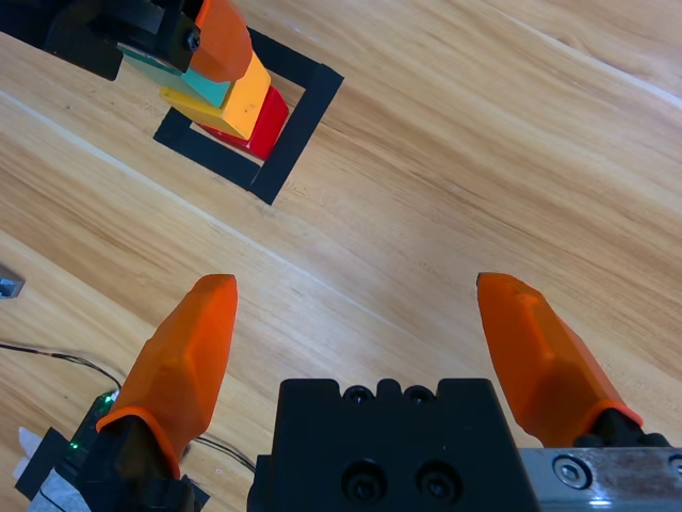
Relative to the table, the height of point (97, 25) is 16.9 cm.
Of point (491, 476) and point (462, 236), point (462, 236) is lower.
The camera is 28.7 cm above the table.
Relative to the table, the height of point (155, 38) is 17.1 cm.
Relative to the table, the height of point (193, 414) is 19.2 cm.
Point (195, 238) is 0.0 cm above the table.
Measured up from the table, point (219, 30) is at 13.5 cm.
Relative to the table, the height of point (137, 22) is 17.2 cm.
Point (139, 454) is 21.3 cm above the table.
